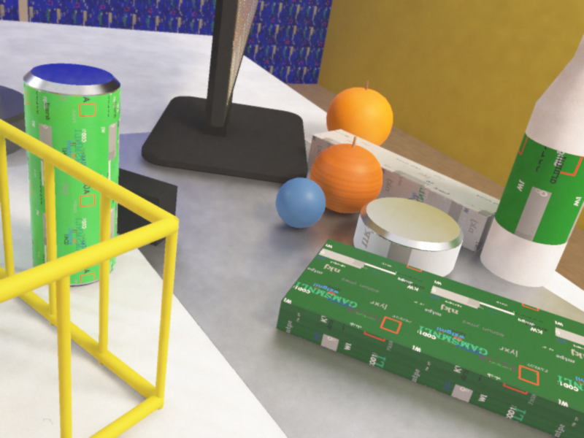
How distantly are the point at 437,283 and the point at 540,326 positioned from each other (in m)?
0.071

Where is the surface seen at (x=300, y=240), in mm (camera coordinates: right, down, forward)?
(7, 18, 478)

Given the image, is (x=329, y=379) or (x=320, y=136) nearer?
(x=329, y=379)

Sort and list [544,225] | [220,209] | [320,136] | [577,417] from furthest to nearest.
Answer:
[320,136], [220,209], [544,225], [577,417]

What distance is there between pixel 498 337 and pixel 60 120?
29.1cm

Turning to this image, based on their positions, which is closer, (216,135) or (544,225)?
(544,225)

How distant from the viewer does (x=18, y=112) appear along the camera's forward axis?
53.7 cm

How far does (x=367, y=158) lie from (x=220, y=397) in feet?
0.889

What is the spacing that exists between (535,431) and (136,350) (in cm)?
23.2

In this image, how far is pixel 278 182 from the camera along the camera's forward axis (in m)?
0.574

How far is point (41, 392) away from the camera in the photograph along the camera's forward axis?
0.966 feet

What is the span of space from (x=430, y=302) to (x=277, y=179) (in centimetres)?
23.6

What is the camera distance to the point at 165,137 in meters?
0.606

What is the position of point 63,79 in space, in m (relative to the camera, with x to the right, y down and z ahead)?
(-0.127, -0.077, 0.320)

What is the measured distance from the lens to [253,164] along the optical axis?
580 millimetres

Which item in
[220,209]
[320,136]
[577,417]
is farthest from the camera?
[320,136]

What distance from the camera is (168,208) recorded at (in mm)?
434

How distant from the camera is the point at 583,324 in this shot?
0.390 m

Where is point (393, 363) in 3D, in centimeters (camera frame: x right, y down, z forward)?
(6.1, 8.7, 34.6)

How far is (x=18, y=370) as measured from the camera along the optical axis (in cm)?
30.5

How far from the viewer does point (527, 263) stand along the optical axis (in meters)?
0.462

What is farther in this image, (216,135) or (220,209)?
(216,135)
